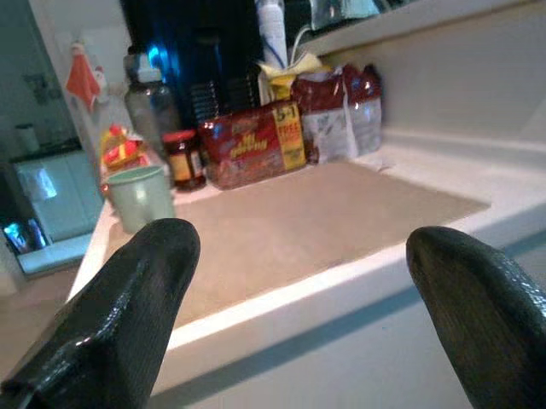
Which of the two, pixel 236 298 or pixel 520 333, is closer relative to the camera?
pixel 520 333

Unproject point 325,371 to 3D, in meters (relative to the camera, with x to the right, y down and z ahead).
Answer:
(0.046, 0.158, 0.329)

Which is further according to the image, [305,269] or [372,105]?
[372,105]

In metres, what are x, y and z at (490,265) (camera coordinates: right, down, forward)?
(0.044, 0.012, 0.071)

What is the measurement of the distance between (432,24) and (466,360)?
0.549 metres

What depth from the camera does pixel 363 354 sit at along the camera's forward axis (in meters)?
0.340

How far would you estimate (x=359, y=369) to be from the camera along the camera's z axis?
345 mm

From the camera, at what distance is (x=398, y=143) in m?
0.649

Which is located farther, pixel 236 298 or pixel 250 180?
pixel 250 180

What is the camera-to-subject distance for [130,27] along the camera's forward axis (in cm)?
73.0

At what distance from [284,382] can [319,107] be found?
46.0 cm

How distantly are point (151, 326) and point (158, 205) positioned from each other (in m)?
0.445

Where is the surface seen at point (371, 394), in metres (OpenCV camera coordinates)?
(0.099, 0.199, 0.363)

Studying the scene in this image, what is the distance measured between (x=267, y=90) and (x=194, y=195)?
314 millimetres

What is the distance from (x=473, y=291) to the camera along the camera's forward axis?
0.236 ft

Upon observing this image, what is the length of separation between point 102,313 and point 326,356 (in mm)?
301

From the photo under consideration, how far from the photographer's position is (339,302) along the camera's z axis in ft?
0.978

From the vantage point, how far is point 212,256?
0.385 m

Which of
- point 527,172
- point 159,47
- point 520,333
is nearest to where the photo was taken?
point 520,333

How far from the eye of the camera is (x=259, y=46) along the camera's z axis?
787mm

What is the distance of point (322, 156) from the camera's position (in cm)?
65.1

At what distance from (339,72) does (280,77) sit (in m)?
0.144

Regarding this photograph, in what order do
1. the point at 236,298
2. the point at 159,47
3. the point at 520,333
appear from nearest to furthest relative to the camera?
the point at 520,333 → the point at 236,298 → the point at 159,47
